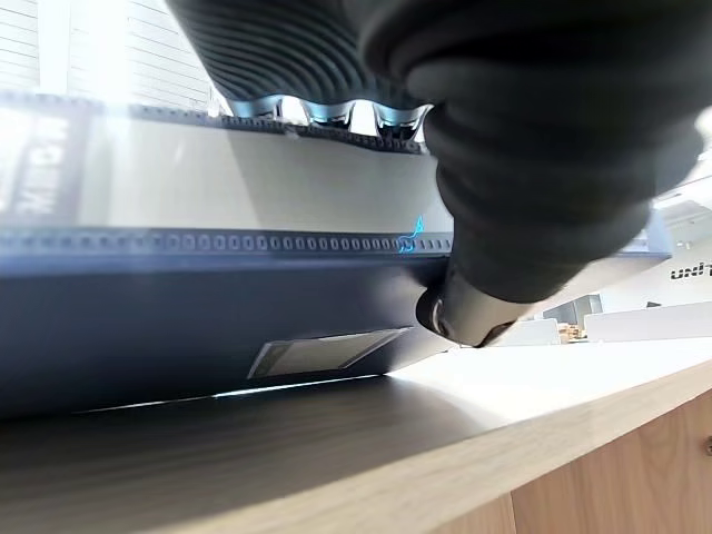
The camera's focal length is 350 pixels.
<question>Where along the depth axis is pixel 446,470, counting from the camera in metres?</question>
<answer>0.074 metres.</answer>
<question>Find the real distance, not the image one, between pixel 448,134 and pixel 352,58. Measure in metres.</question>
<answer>0.032 metres.</answer>
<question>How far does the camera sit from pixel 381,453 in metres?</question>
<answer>0.075 metres.</answer>
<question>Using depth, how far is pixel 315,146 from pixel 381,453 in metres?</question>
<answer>0.076 metres.</answer>
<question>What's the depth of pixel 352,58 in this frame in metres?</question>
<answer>0.077 metres.</answer>
